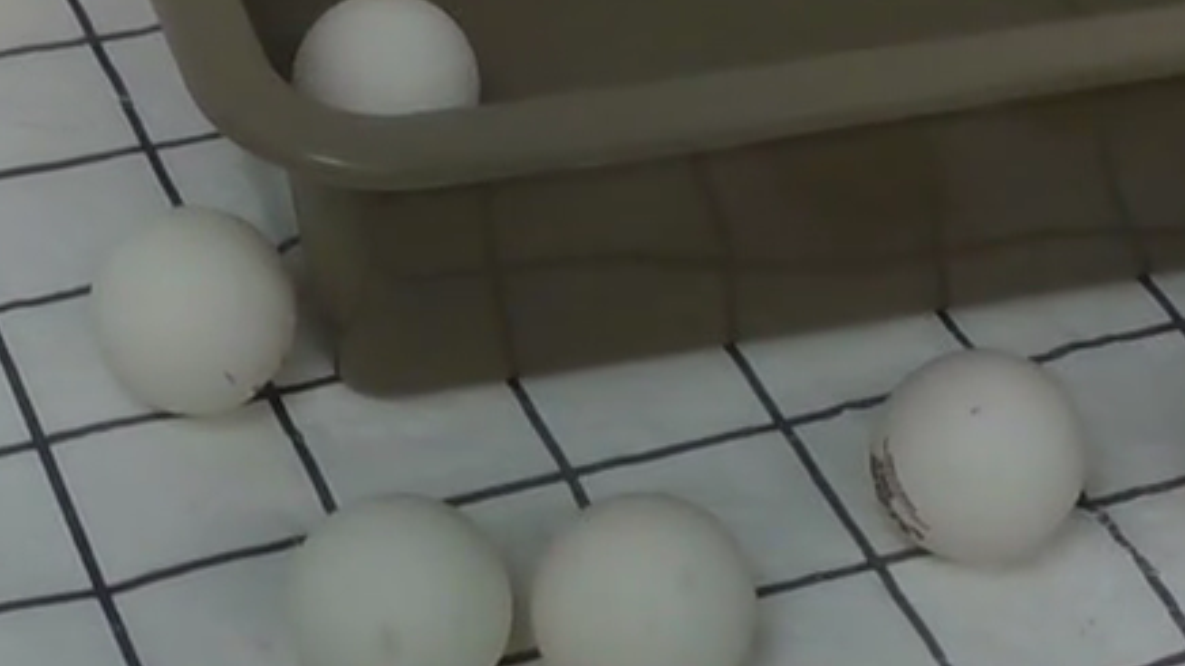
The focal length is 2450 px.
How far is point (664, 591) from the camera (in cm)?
42.8
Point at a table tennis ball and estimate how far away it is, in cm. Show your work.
Position in the image: (982, 441)
Opposite edges: (871, 458), (1083, 458)
Apparent span = 1083 − 871 = 212 px
Real span ≈ 3.9 cm
Depth = focal length × real span ÷ apparent span = 2450 × 3.9 ÷ 212 = 45.1 cm
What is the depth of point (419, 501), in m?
0.436
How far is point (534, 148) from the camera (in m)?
0.410
